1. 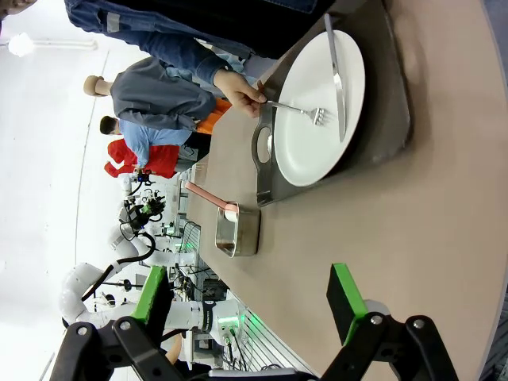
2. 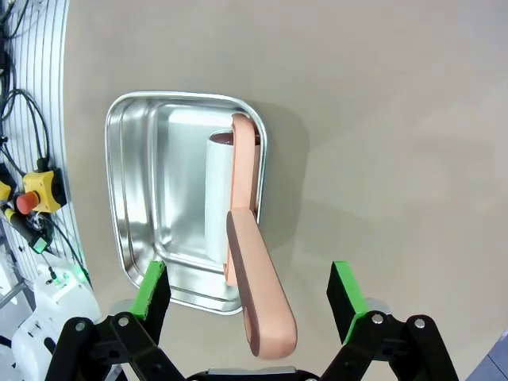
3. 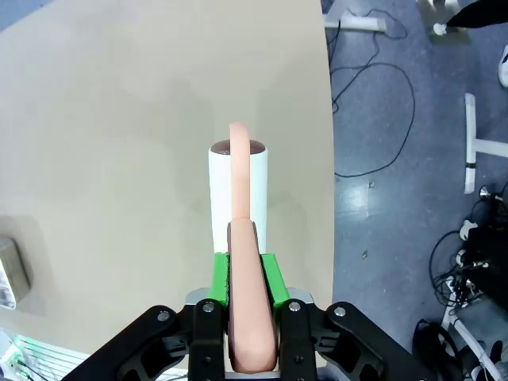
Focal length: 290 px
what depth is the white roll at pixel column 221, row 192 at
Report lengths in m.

About 0.19 meters.

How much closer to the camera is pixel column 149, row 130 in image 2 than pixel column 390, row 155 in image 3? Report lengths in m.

0.82 meters.

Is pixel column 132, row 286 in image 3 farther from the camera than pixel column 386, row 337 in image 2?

Yes.

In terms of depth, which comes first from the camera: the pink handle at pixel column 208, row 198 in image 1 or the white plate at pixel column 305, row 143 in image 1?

The white plate.

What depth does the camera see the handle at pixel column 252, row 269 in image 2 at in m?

About 0.13 meters.

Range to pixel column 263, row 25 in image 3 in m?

About 0.29 meters.

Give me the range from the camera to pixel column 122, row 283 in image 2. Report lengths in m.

About 0.34 meters.

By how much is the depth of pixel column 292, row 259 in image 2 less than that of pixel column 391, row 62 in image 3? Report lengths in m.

0.71 meters.

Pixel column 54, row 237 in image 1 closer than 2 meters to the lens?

No.

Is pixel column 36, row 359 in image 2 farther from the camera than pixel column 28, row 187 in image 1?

No.

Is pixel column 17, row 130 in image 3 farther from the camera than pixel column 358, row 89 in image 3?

No.

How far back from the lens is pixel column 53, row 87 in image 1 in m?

About 3.74 meters.

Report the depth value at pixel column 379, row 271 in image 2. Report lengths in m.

About 0.26 meters.

